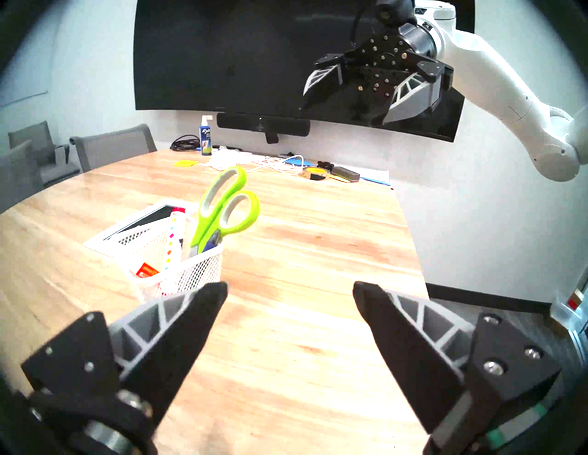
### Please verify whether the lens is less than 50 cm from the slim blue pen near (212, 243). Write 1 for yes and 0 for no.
1

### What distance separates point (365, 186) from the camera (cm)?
85.3

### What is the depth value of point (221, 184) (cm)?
24.7

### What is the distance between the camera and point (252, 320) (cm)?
27.8

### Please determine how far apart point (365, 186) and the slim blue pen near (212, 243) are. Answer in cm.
74.6

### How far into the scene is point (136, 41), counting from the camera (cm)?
96.1

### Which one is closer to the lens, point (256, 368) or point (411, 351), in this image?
point (411, 351)

